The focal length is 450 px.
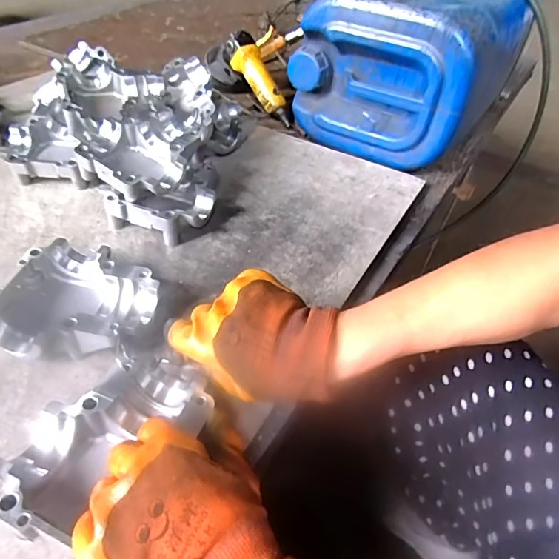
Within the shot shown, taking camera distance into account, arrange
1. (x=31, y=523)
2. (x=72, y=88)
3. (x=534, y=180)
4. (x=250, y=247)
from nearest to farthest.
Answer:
(x=31, y=523), (x=250, y=247), (x=72, y=88), (x=534, y=180)

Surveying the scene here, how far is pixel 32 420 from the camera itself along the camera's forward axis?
1.203ft

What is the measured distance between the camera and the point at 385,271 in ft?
1.888

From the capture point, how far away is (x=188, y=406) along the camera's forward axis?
1.134 feet

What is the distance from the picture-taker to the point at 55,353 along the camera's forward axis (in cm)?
41.5

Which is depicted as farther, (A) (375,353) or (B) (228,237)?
(B) (228,237)

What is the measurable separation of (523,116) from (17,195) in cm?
192.4

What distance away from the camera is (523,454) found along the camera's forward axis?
0.430 meters

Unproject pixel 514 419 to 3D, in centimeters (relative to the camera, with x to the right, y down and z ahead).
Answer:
(21.9, 13.1, 43.3)

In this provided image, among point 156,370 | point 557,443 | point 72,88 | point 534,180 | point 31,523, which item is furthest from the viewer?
point 534,180

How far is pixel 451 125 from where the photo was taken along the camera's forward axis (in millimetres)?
675

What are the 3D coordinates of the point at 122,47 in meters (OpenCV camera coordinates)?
(-0.366, -0.540, 1.018)

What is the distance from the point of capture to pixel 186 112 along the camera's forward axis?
0.694 metres

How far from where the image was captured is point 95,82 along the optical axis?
65.4cm

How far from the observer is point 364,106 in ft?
2.463

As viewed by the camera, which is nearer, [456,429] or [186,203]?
[456,429]

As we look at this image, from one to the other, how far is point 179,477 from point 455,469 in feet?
1.066

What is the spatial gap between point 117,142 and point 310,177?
0.942 feet

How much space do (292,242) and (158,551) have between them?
391mm

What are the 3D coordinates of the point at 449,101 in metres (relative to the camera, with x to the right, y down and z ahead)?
(0.237, -0.249, 0.639)

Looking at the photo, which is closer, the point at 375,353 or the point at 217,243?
the point at 375,353

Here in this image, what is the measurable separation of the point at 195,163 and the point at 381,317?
0.458 m

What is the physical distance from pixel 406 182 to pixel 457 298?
1.361ft
